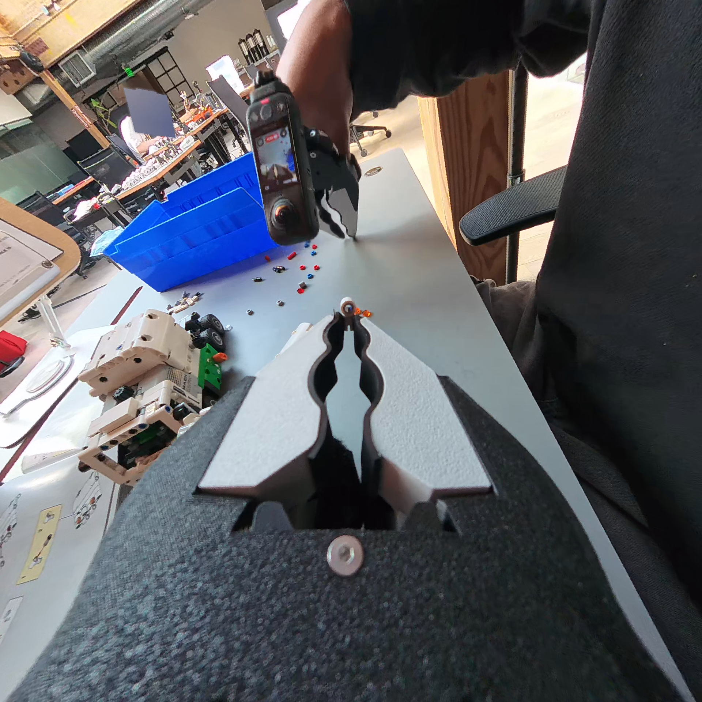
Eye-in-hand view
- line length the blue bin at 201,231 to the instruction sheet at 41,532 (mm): 406
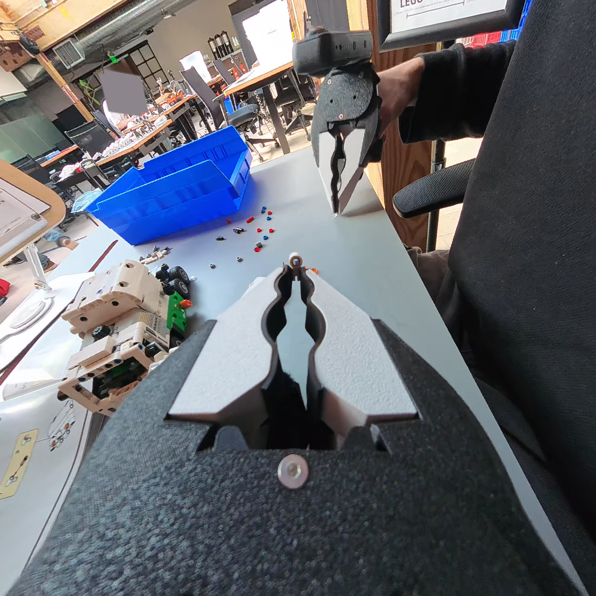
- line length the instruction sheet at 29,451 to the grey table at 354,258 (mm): 393
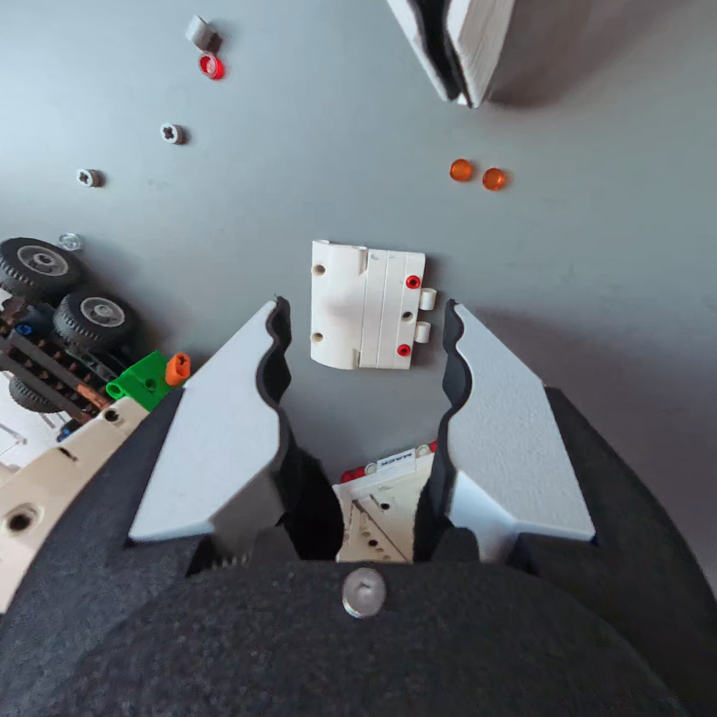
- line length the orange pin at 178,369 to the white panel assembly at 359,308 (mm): 93
